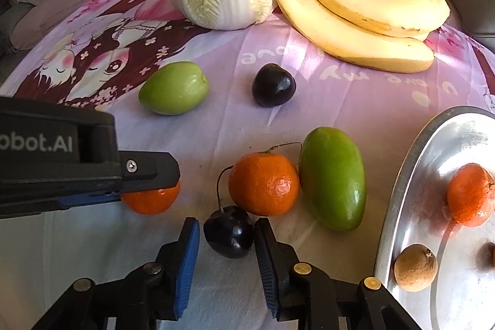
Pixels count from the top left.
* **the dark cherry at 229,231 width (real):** 2.5 cm
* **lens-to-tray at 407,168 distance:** 9.2 cm
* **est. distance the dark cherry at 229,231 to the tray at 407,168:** 9.7 cm
